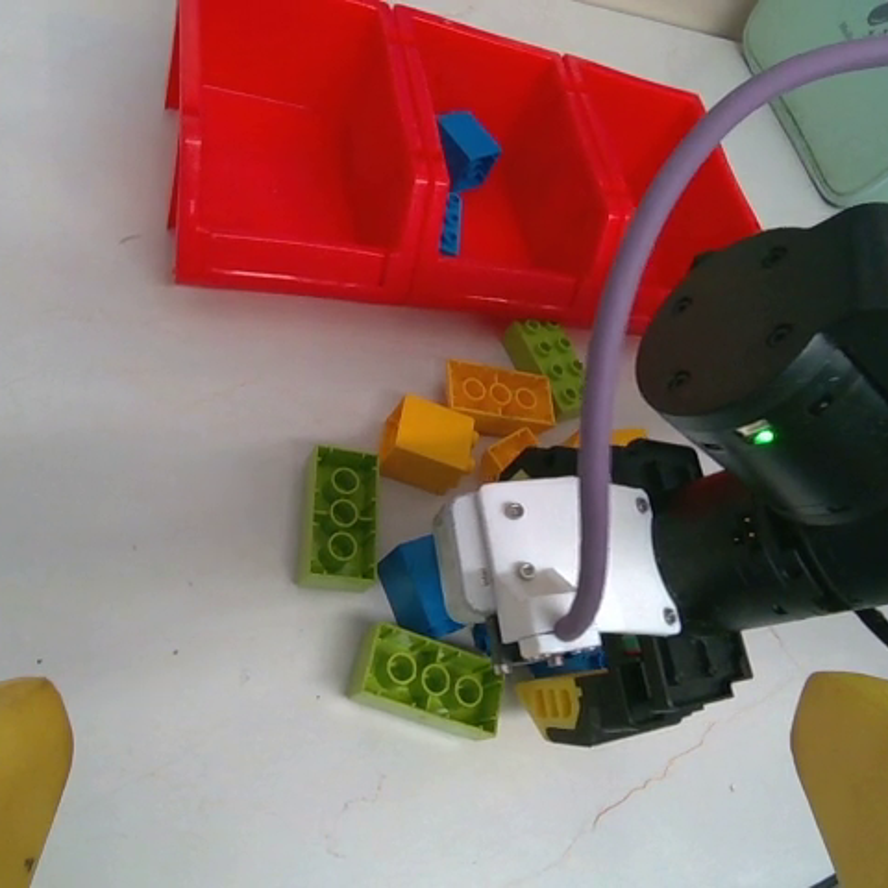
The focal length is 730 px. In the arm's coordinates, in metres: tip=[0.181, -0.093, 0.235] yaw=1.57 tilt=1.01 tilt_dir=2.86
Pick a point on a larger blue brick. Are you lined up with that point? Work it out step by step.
Larger blue brick: pixel (409, 574)
Going straight down, the gripper lands at: (194, 802)
Error right in the picture: about 0.077 m
Error up in the picture: about 0.090 m
Picture right, in the arm's axes = (cos(yaw), sin(yaw)) = (cos(1.57), sin(1.57)) = (0.001, 1.000)
Picture up, in the arm's axes = (-sin(yaw), cos(yaw)) = (-1.000, 0.001)
Move = error right * picture right + error up * picture up = 0.077 * (0.001, 1.000) + 0.090 * (-1.000, 0.001) = (-0.090, 0.077) m
Target = tip + move = (0.181, -0.093) + (-0.090, 0.077) = (0.091, -0.016) m
Distance to move = sqrt((-0.090)^2 + 0.077^2) = 0.118 m
Lined up (within 0.02 m)? 0.118 >= 0.02, so no
